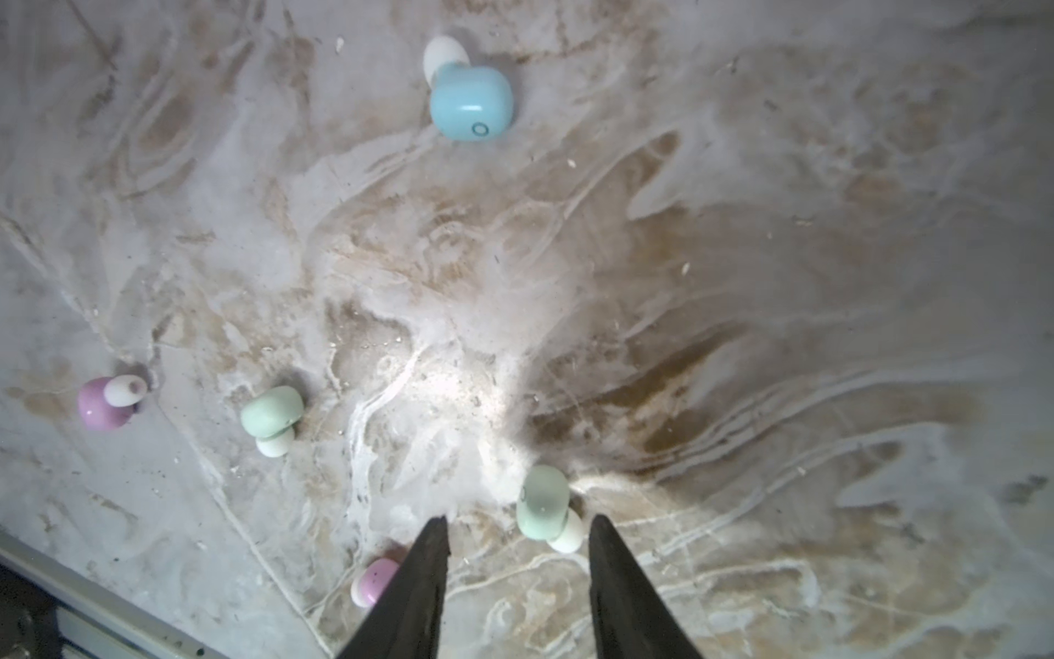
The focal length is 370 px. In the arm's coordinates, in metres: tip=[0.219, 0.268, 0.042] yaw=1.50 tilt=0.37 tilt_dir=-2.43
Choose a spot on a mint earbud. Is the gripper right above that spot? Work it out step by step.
Mint earbud: at (544, 502)
Going straight down, the gripper lands at: (542, 480)
Error right in the image ≈ 0.000 m
Error up in the image ≈ -0.006 m
Image right, in the arm's axes = (cos(yaw), sin(yaw)) = (cos(1.50), sin(1.50)) = (0.071, 0.997)
Image up, in the arm's axes = (-sin(yaw), cos(yaw)) = (-0.997, 0.071)
Move = error right * image right + error up * image up = 0.000 * (0.071, 0.997) + (-0.006) * (-0.997, 0.071) = (0.006, 0.000) m
Target = tip + move = (0.219, 0.268) + (0.006, 0.000) = (0.225, 0.268) m
Length of the move = sqrt(0.006^2 + 0.000^2) = 0.006 m
Lined up (within 0.02 m)? 0.006 < 0.02, so yes
